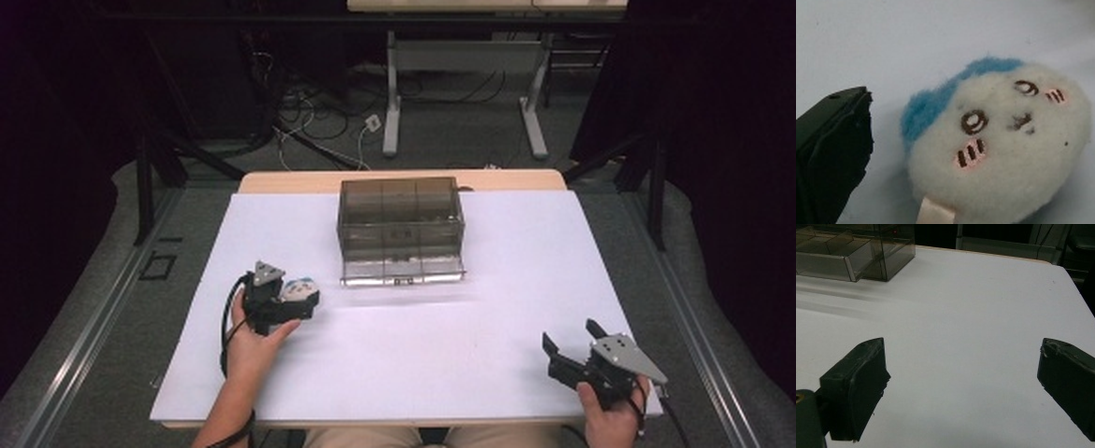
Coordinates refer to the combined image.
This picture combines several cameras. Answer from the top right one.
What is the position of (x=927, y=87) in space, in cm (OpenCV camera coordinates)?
(-0.7, -1.1, 13.3)

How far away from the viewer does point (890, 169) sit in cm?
11.5

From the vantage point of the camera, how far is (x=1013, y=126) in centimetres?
8.5

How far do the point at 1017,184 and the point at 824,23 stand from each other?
125 mm

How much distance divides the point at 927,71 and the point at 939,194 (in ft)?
0.220

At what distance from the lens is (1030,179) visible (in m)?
0.081

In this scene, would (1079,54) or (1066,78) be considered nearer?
(1066,78)

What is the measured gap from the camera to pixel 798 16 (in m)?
0.156

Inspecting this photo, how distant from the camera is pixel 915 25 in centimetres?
15.2

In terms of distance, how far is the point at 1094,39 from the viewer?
14.7cm

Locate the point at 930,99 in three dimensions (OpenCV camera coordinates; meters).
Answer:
(-0.005, -0.004, 0.101)

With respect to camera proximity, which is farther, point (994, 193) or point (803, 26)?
point (803, 26)

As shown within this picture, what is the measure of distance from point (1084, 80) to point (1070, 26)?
3.5 centimetres

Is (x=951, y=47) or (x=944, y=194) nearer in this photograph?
(x=944, y=194)

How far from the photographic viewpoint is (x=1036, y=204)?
0.084 metres

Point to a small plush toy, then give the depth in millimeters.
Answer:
(996, 142), 84 millimeters

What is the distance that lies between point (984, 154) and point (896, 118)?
53 mm

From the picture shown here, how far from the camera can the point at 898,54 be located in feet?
0.469
